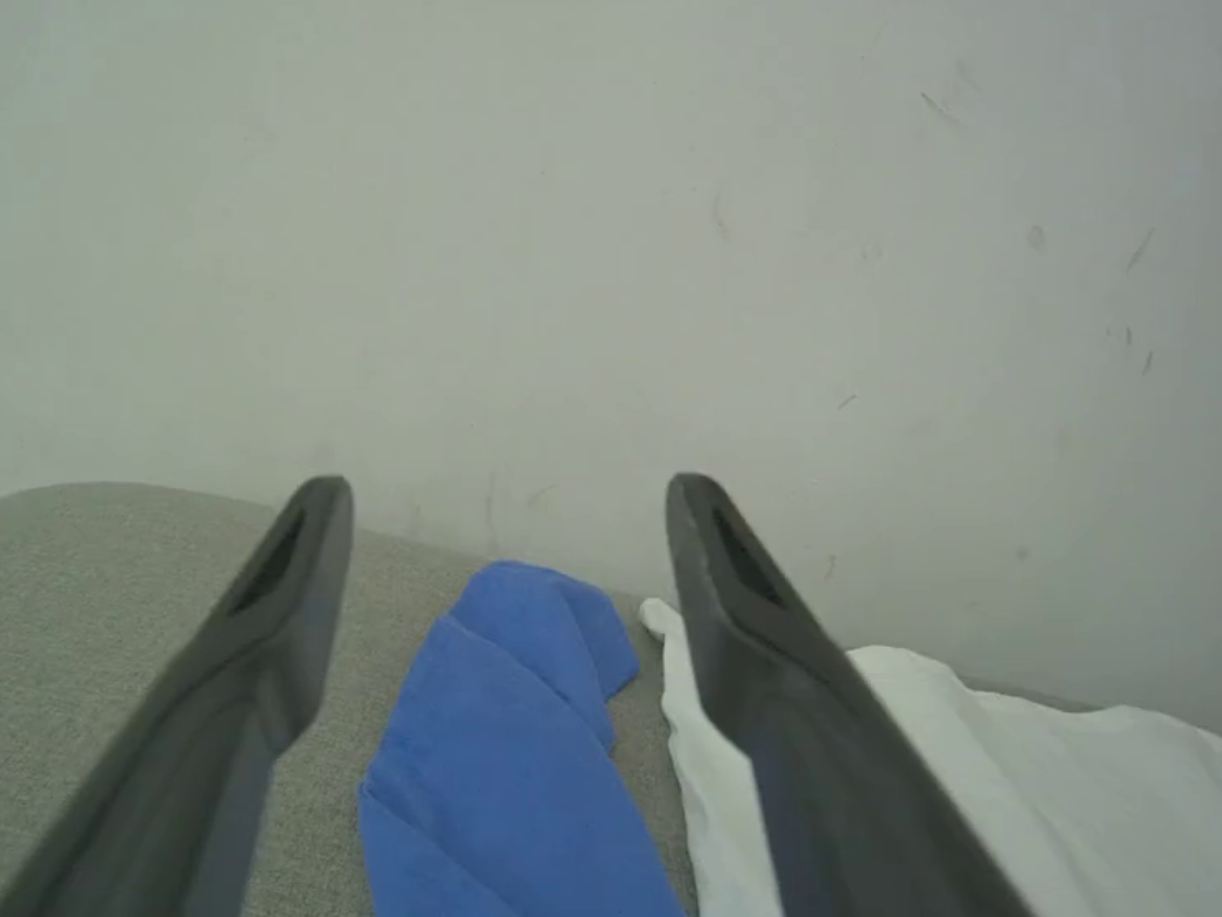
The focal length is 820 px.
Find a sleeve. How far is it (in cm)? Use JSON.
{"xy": [517, 782], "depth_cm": 29.0}
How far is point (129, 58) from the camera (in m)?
0.556
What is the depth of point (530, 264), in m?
0.559
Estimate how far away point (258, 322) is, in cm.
60.5
